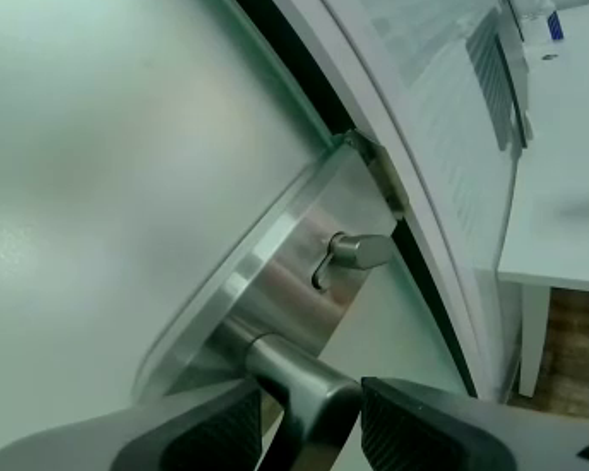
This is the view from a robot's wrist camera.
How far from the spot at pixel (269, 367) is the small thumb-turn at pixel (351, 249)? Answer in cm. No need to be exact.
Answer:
6
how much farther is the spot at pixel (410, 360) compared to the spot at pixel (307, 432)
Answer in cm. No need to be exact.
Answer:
13
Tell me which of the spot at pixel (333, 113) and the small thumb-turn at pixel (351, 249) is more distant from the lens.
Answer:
spot at pixel (333, 113)
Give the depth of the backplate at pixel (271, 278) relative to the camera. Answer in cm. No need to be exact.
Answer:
11
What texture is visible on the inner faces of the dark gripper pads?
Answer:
Fine parallel ridges
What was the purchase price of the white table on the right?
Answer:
The price of the table cannot be determined from the photo.
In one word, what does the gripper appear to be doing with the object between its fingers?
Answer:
Grasping
